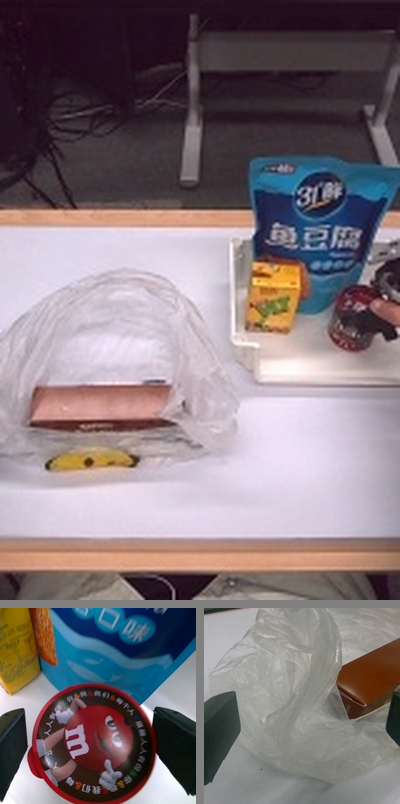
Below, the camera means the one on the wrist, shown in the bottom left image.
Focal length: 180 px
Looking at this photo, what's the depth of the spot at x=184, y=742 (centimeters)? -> 7.7 centimeters.
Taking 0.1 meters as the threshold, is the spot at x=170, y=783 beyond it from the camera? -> Yes.
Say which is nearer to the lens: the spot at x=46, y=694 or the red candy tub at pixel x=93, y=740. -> The red candy tub at pixel x=93, y=740.
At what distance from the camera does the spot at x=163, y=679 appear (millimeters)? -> 119 millimeters.
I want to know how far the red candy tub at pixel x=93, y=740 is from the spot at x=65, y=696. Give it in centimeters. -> 2.6 centimeters.
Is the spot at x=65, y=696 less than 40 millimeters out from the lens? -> No.
